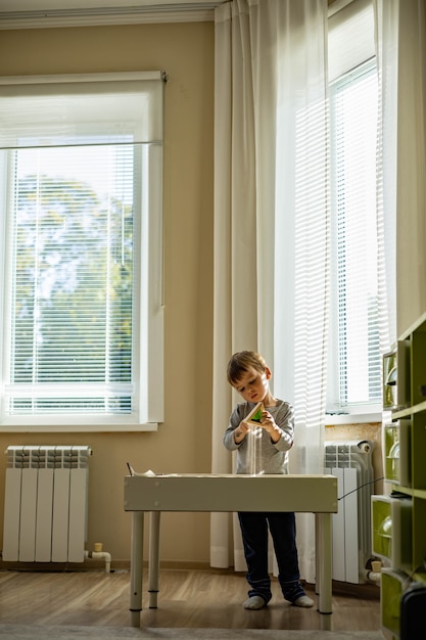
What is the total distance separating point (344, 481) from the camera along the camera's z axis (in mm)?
3764

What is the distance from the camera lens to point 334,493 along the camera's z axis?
2.75 meters

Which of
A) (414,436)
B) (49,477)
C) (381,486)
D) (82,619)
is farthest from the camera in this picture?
(49,477)

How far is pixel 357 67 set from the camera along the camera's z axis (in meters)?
4.24

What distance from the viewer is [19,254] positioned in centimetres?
484

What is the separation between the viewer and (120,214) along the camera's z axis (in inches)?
189

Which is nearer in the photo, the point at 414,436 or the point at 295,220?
the point at 414,436

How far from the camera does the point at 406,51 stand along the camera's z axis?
3.50 m

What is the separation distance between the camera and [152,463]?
4488mm

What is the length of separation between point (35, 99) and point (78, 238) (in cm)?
87

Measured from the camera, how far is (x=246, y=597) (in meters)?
3.47

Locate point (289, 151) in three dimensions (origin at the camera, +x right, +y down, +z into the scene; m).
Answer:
(0.40, -0.88, 4.22)

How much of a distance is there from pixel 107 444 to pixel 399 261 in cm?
202

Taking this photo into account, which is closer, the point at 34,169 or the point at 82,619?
the point at 82,619

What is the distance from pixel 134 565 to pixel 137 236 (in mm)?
2382

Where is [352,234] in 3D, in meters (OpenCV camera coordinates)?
(0.74, -0.45, 4.23)

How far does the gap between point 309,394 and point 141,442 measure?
110 centimetres

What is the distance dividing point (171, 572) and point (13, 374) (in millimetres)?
1488

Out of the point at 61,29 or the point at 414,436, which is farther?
the point at 61,29

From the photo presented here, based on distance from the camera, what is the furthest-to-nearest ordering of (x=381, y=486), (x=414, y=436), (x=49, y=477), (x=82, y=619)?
(x=49, y=477) > (x=381, y=486) > (x=82, y=619) > (x=414, y=436)

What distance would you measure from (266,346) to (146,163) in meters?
1.38

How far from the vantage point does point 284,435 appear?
3.33 m

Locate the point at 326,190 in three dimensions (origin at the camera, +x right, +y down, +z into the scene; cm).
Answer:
(57, -65, 404)
